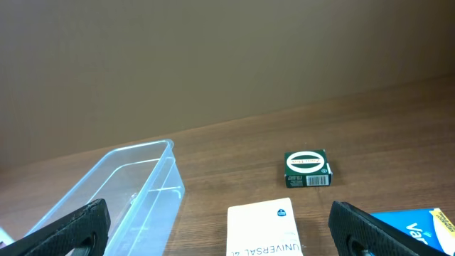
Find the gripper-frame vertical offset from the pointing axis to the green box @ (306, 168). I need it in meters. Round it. 0.13 m down.
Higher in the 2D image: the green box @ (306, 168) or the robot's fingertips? The green box @ (306, 168).
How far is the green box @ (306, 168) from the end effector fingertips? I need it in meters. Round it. About 0.29 m.
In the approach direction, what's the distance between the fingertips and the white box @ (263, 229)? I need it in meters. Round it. About 0.11 m.
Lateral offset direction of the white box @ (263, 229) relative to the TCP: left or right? Right.
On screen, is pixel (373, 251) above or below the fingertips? Below.
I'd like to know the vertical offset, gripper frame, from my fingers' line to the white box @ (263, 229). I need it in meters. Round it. 0.14 m down.
